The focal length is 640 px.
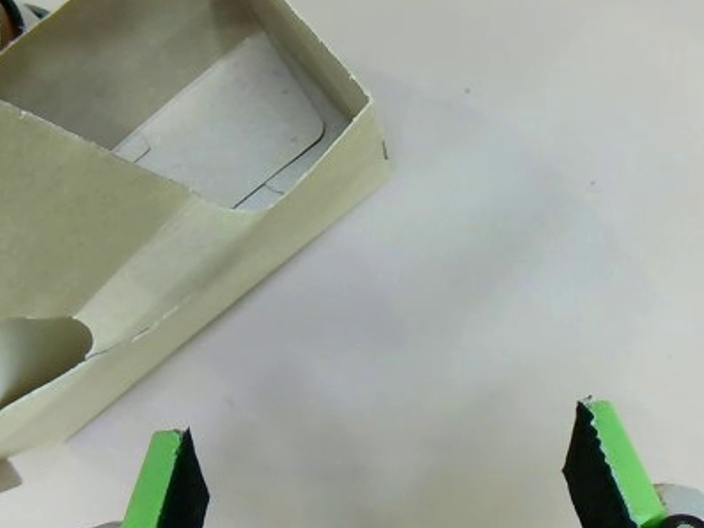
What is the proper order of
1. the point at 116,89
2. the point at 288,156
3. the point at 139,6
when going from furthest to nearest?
the point at 288,156 → the point at 116,89 → the point at 139,6

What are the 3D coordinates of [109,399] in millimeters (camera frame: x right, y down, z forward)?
(-96, 53, 238)

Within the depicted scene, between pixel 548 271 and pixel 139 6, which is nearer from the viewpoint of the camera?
pixel 139 6

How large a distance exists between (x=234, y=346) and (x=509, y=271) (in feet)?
0.357

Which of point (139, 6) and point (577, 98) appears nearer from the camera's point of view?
point (139, 6)

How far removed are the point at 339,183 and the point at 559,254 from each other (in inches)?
3.51

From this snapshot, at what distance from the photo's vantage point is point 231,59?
254mm

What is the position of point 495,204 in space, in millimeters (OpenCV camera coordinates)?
(54, -22, 237)

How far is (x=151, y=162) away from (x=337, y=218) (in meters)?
0.083

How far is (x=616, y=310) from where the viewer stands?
228mm

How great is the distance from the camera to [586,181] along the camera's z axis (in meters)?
0.233

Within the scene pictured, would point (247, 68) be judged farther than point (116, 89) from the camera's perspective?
Yes

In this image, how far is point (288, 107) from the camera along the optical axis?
0.250 meters

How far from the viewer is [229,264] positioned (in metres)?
0.195

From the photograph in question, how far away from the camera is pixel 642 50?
233 millimetres

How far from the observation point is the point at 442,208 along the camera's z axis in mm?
239

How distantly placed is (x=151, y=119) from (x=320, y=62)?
9.2 centimetres

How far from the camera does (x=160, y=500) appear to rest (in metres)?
0.104

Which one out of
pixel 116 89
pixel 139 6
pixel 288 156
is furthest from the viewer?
pixel 288 156

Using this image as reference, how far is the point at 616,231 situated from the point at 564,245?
0.070ft

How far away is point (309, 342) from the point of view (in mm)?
242

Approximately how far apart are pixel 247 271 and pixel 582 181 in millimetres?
129

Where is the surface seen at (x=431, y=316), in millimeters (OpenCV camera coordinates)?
(30, 19, 237)
